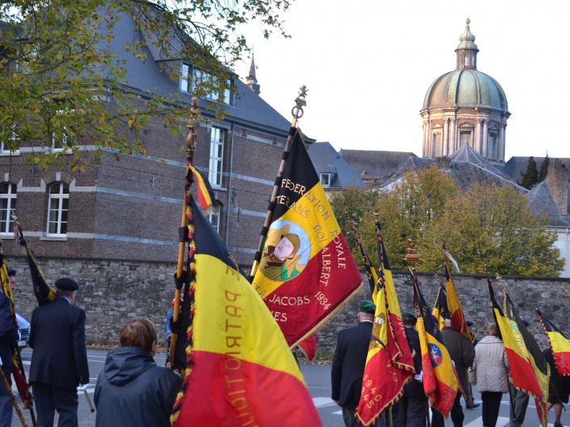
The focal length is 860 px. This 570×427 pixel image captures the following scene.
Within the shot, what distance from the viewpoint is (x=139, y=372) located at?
4.71 m

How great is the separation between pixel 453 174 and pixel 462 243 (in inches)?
884

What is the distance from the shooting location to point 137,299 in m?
27.2

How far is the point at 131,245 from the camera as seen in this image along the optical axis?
114 ft

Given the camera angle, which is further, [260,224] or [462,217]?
[462,217]

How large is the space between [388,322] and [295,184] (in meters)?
2.96

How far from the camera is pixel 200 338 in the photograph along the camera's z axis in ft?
13.9

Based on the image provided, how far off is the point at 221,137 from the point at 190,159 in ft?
113

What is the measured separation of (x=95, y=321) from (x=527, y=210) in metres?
35.2

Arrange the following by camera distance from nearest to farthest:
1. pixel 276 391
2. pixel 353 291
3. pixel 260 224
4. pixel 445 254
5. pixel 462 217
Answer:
pixel 276 391, pixel 353 291, pixel 445 254, pixel 260 224, pixel 462 217

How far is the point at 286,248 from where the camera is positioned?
22.9 feet

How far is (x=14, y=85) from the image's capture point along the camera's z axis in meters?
13.6

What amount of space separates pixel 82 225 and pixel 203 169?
6367 mm

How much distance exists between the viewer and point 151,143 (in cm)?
3523

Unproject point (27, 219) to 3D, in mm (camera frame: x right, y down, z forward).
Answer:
(-10495, 261, 34842)

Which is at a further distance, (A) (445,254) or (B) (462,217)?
(B) (462,217)

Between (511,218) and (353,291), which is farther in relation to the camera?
(511,218)

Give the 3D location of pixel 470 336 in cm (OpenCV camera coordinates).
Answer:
(306, 203, 1416)

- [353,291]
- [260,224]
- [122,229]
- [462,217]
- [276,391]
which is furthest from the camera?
[462,217]

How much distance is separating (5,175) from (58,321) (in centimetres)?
2823

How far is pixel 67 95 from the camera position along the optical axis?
14422mm

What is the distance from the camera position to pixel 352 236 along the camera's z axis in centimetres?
6161

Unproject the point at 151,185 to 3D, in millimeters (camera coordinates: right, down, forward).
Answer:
(-5538, -1161, 35419)
